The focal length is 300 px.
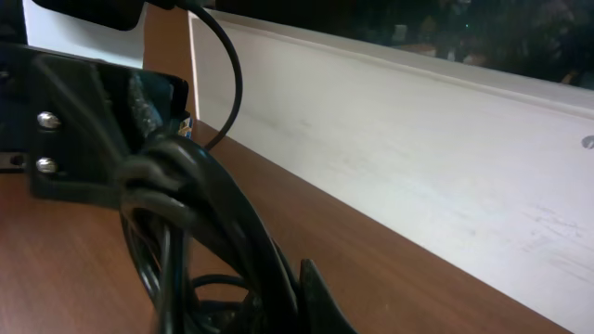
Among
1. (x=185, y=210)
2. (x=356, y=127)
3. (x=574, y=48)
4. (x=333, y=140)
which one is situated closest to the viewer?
(x=185, y=210)

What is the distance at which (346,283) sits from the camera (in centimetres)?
59.0

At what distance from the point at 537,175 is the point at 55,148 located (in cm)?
62.3

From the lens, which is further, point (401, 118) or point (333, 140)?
point (333, 140)

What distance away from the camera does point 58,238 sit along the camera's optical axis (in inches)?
24.35

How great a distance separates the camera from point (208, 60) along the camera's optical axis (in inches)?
39.26

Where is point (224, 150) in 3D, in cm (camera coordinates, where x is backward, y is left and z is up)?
(-98.6, 23.1, 4.8)

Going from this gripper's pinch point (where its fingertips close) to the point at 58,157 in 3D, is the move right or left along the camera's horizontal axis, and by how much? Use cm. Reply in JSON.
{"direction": "left", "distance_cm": 10.4}

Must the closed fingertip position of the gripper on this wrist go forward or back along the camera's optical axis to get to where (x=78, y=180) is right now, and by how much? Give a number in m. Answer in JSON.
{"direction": "forward", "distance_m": 0.037}

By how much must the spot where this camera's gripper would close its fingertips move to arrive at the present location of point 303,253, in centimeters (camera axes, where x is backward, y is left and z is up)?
(-55.1, -2.0, -15.4)

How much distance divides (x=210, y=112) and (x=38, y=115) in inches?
39.47

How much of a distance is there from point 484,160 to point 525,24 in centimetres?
22.8

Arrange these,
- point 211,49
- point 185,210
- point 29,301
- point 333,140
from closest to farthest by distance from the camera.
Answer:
point 185,210
point 29,301
point 333,140
point 211,49

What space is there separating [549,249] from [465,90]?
1.021 ft

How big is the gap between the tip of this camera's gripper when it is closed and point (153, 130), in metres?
0.088

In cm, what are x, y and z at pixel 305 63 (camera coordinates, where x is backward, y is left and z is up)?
(-73.5, -2.7, 24.9)

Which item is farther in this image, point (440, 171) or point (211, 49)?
point (211, 49)

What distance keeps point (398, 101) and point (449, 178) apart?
0.183 m

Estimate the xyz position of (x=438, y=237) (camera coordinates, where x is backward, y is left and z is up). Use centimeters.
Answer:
(-65.2, -31.2, -15.5)

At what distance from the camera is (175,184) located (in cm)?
7.3

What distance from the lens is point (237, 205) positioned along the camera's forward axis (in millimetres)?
70

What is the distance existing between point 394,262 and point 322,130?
354 mm

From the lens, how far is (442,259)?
66.3 centimetres

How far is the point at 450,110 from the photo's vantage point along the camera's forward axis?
0.549 metres

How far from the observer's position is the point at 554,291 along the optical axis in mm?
535

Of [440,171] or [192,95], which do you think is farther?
[192,95]

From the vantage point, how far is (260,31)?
79.8 cm
